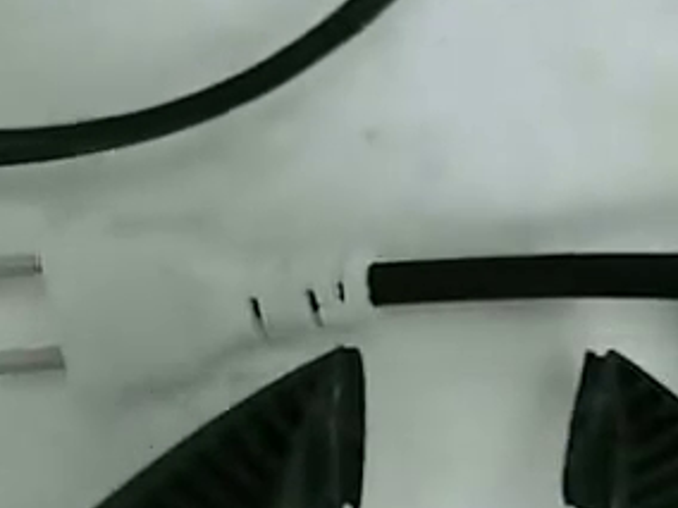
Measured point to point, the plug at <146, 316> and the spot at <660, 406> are 60 mm apart.
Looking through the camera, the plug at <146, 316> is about 130 mm away.
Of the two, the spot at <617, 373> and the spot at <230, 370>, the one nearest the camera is the spot at <617, 373>.
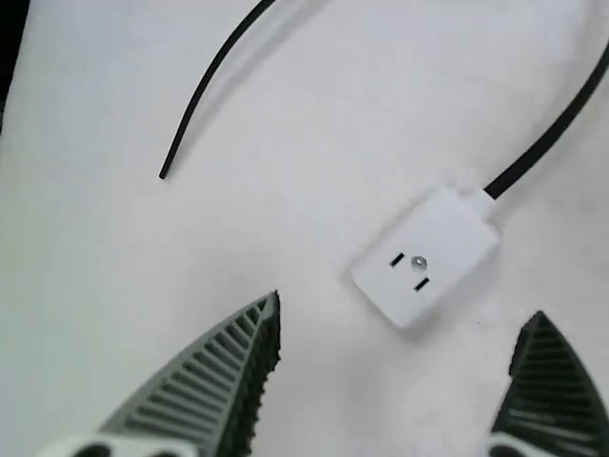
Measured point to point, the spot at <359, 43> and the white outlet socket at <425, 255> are 85 mm apart.
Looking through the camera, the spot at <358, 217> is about 177 mm away.
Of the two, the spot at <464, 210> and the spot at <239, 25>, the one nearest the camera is the spot at <464, 210>.
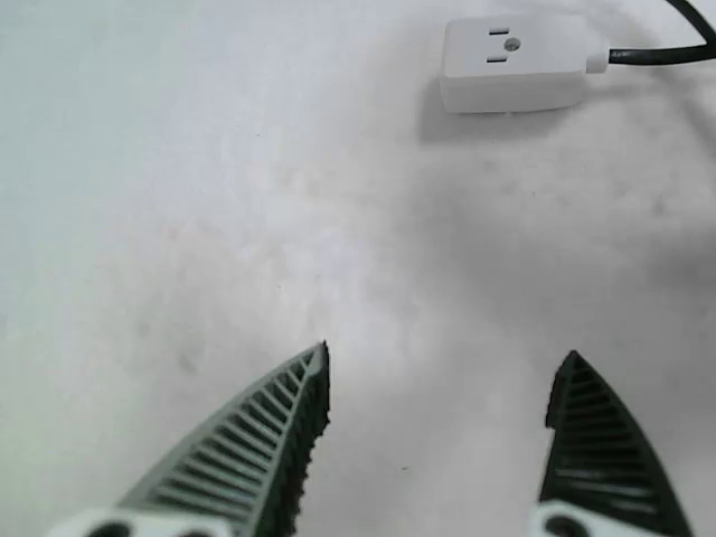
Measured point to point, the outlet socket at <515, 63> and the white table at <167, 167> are 158 mm apart.
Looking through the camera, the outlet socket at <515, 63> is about 175 mm away.
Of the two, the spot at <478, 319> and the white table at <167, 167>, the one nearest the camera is the spot at <478, 319>.
